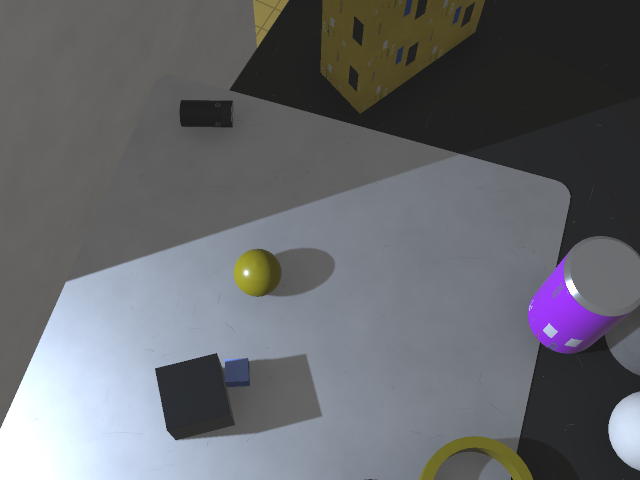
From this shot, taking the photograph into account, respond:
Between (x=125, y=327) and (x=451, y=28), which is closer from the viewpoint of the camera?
(x=125, y=327)

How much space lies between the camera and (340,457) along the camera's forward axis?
2.346ft

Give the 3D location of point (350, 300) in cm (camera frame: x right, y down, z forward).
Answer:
(2.8, 5.5, 76.8)

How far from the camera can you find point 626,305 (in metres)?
0.64

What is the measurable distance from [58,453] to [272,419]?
0.598ft

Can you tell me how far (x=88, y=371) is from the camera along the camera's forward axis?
739 mm

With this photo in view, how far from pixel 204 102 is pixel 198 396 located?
0.29 meters

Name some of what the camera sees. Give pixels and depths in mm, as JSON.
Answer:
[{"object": "ball", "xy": [257, 272], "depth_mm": 732}, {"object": "can", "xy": [586, 295], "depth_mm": 644}]

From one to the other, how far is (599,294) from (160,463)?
383 millimetres

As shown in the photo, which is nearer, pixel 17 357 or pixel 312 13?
pixel 312 13

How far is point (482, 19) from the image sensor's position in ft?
2.91

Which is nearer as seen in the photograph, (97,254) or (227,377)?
(227,377)

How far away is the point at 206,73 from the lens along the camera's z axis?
4.509 ft

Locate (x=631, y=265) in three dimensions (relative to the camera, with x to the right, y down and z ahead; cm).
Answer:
(24.1, 2.0, 65.4)

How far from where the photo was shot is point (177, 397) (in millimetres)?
680

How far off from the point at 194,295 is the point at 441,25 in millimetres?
347

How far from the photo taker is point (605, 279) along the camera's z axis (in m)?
0.65

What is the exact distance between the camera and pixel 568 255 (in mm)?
660
